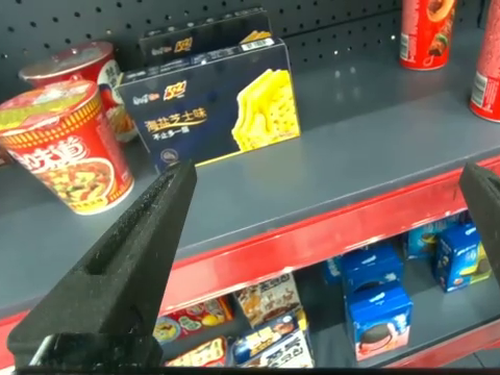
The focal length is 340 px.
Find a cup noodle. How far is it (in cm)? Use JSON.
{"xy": [61, 146], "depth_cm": 27.7}
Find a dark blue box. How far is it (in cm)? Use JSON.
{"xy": [218, 104], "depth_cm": 33.4}
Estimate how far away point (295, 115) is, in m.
0.372
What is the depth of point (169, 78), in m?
0.306
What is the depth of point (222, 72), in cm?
31.8
